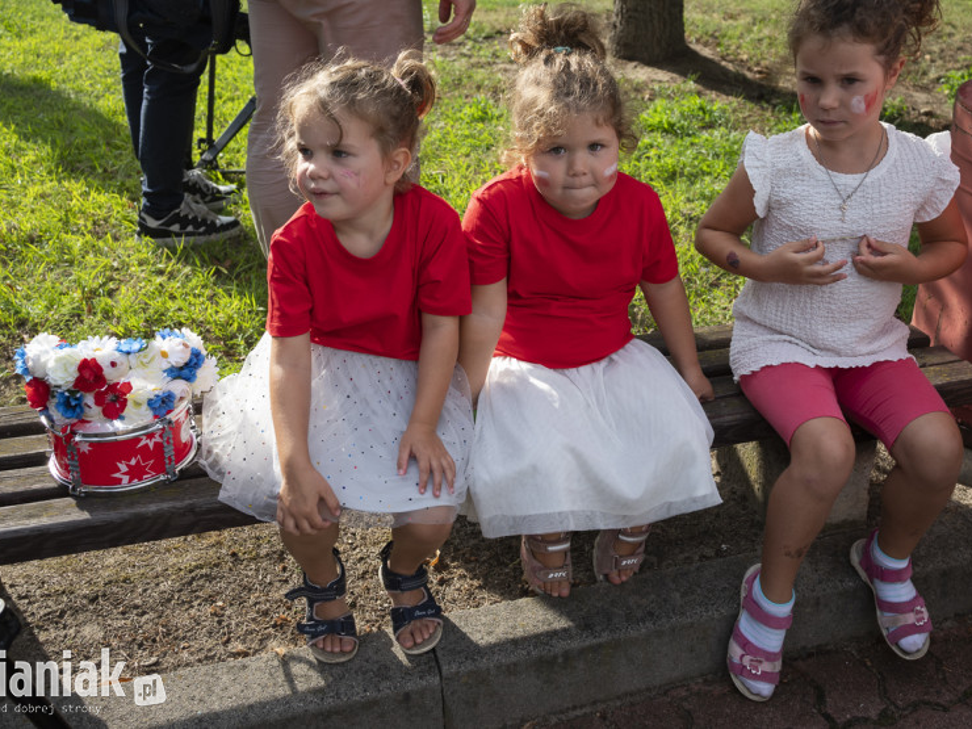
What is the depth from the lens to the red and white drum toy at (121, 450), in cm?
203.5
